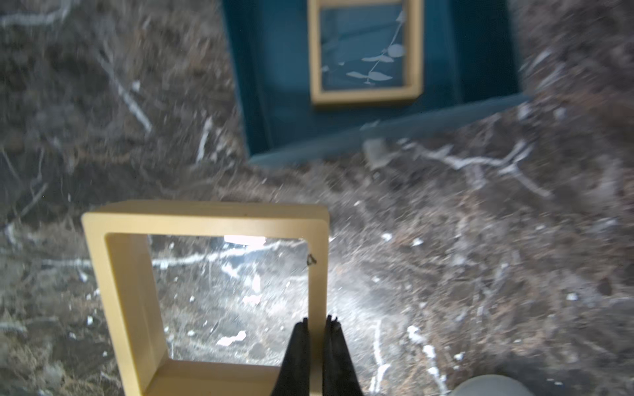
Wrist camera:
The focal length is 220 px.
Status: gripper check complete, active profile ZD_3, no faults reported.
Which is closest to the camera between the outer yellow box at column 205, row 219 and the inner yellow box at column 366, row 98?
the outer yellow box
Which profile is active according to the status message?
The active profile is ZD_3.
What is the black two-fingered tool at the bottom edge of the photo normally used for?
Gripping and holding objects
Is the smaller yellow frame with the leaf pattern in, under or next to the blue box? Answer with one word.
In
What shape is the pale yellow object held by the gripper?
It is a rectangular frame with an open middle.
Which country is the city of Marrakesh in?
Morocco
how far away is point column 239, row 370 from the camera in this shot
10.4cm
